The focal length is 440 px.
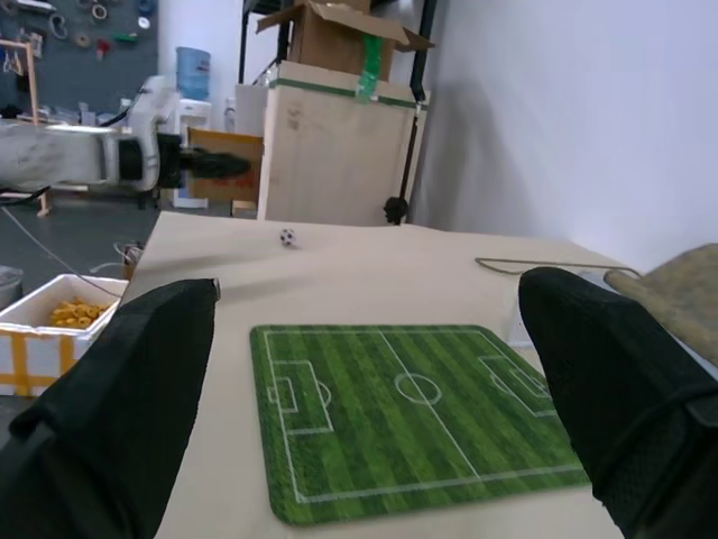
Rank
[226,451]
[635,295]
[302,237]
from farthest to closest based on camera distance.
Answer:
1. [302,237]
2. [635,295]
3. [226,451]

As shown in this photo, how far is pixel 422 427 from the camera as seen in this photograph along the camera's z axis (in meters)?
0.28

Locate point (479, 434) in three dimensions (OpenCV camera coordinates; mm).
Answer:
(82, 108, 285)

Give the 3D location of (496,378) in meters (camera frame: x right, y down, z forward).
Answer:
(0.114, 0.089, 0.353)

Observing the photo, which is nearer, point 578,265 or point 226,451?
point 226,451

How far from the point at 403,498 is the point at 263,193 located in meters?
1.06

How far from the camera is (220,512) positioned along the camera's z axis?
0.21 meters

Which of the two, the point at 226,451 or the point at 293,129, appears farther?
the point at 293,129

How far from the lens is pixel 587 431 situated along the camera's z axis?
0.08m

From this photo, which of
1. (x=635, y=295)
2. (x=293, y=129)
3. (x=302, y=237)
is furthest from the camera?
(x=293, y=129)

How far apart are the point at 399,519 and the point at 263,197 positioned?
106.8 cm

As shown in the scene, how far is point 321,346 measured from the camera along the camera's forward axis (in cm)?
36.2

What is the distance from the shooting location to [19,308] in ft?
4.12

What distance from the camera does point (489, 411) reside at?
0.31m

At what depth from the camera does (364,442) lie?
0.26 m

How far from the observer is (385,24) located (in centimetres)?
103.0

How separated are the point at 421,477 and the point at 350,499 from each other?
1.72 inches

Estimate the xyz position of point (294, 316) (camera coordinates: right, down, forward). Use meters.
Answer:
(-0.054, 0.044, 0.409)

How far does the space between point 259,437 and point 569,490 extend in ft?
0.59

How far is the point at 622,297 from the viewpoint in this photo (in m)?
0.08

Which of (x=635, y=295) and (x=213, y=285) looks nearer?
(x=213, y=285)

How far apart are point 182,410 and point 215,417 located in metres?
0.20

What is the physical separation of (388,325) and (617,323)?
1.148ft
